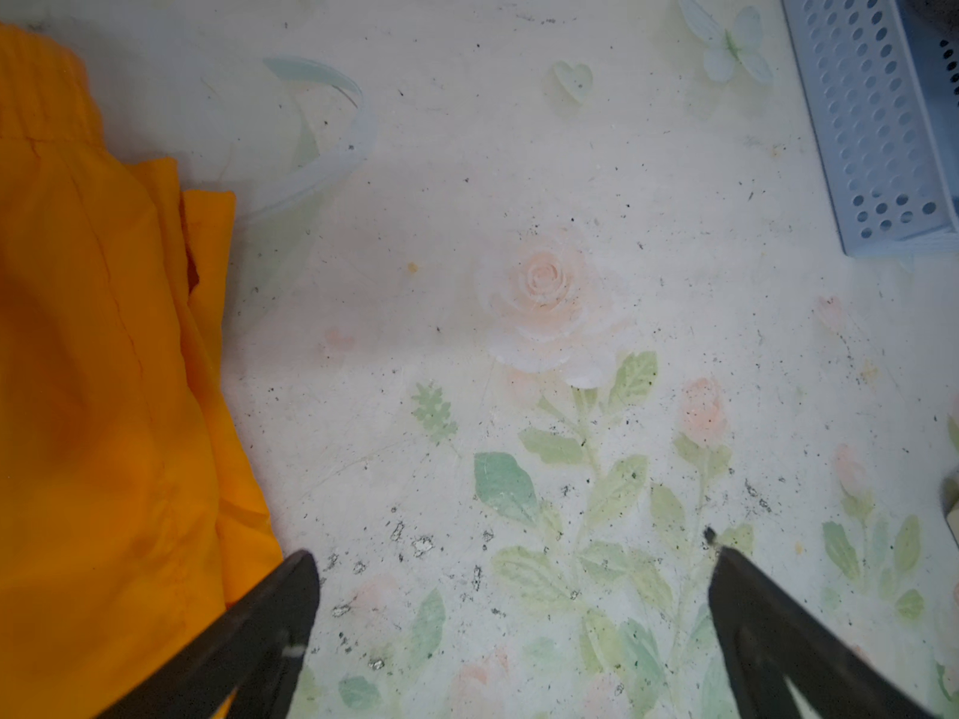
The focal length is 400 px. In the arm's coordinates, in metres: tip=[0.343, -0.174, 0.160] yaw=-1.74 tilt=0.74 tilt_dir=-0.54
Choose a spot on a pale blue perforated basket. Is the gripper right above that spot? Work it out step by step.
Pale blue perforated basket: pixel (912, 156)
Spot straight below the gripper: (431, 499)
Gap right in the picture ≈ 0.367 m
Gap up in the picture ≈ 0.239 m
Picture right, in the arm's axes = (cos(yaw), sin(yaw)) = (cos(-1.74), sin(-1.74)) = (-0.168, -0.986)
Picture up, in the arm's axes = (-sin(yaw), cos(yaw)) = (0.986, -0.168)
Move = gap right × picture right + gap up × picture up = 0.367 × (-0.168, -0.986) + 0.239 × (0.986, -0.168) = (0.174, -0.402) m
Goal = tip + move = (0.343, -0.174) + (0.174, -0.402) = (0.517, -0.576) m
Length of the move = √(0.174² + (-0.402)²) = 0.438 m
Lined up (within 0.02 m)? 0.438 ≥ 0.02, so no
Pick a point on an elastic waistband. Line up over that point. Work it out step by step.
Elastic waistband: pixel (41, 113)
Spot straight below the gripper: (431, 499)
Gap right in the picture ≈ -0.170 m
Gap up in the picture ≈ 0.154 m
Picture right, in the arm's axes = (cos(yaw), sin(yaw)) = (cos(-1.74), sin(-1.74)) = (-0.168, -0.986)
Picture up, in the arm's axes = (-sin(yaw), cos(yaw)) = (0.986, -0.168)
Move = gap right × picture right + gap up × picture up = -0.170 × (-0.168, -0.986) + 0.154 × (0.986, -0.168) = (0.180, 0.142) m
Goal = tip + move = (0.343, -0.174) + (0.180, 0.142) = (0.523, -0.032) m
Length of the move = √(0.180² + 0.142²) = 0.229 m
Lined up to begin with (within 0.02 m)? 0.229 ≥ 0.02, so no
